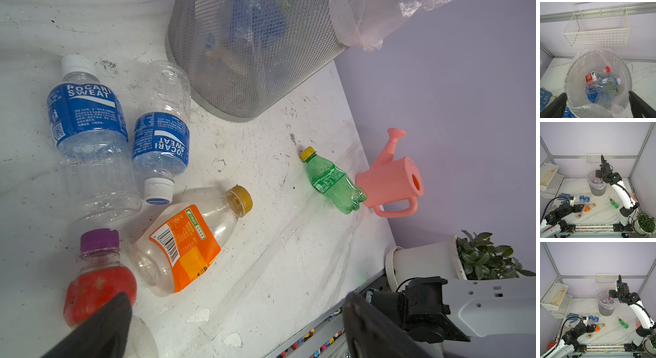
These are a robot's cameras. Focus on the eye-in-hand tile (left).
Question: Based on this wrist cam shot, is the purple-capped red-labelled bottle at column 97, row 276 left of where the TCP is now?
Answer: Yes

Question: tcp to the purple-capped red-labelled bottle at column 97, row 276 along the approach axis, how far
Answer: 66 millimetres

